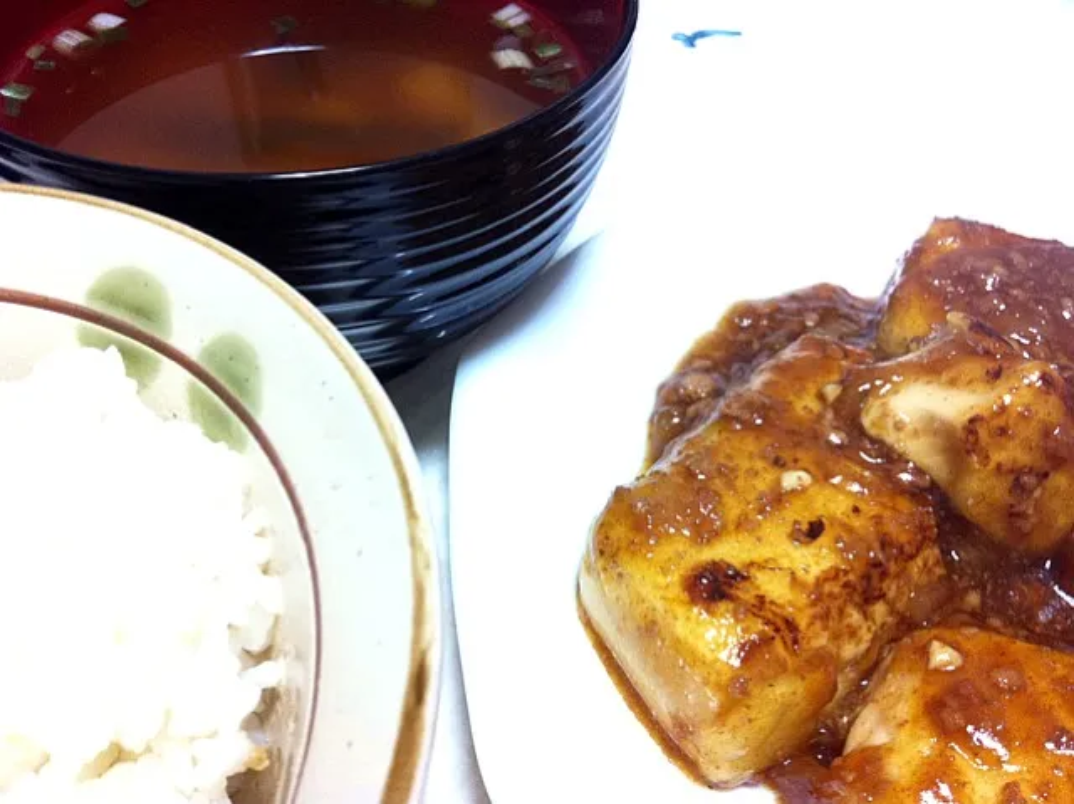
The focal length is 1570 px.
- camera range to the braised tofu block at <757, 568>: 20.5 cm.
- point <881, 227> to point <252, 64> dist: 11.4 cm.
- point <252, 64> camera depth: 22.3 cm.
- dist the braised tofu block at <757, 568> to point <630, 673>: 2.2 cm.
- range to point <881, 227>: 27.3 cm.
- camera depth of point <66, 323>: 18.5 cm.
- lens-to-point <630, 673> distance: 20.8 cm.
